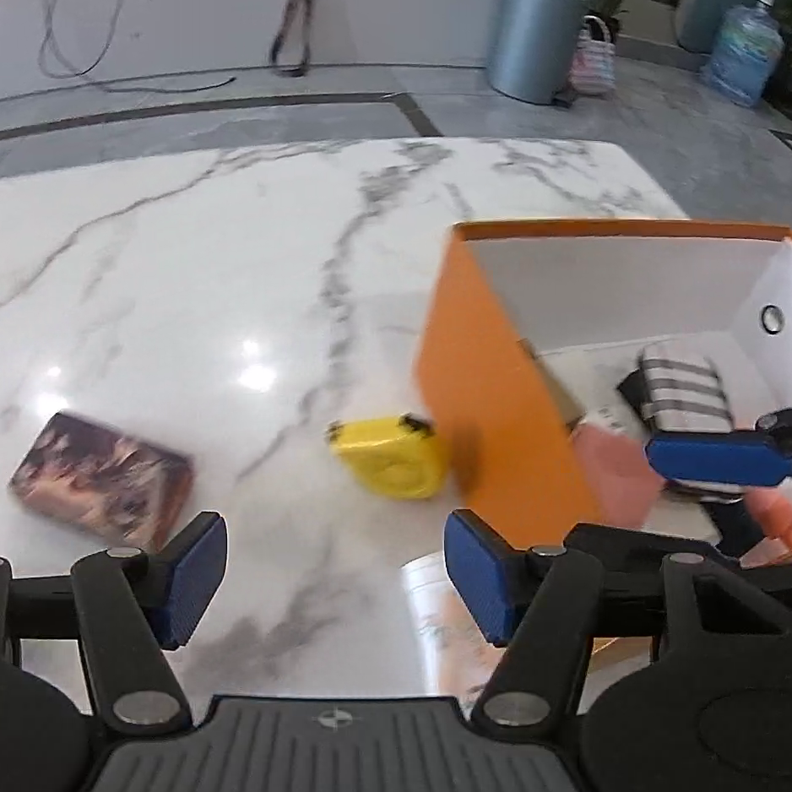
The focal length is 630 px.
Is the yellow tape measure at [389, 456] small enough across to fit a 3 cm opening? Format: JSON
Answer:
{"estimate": false}
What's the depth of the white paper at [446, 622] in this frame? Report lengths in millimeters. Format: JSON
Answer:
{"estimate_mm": 274}
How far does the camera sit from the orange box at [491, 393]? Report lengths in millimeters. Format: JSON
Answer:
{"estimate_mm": 292}
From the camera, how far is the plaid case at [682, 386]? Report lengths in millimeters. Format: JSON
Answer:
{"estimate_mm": 331}
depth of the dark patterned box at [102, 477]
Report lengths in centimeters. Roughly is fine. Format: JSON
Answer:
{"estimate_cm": 31}
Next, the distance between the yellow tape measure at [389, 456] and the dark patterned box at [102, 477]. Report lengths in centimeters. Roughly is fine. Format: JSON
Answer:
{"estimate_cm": 15}
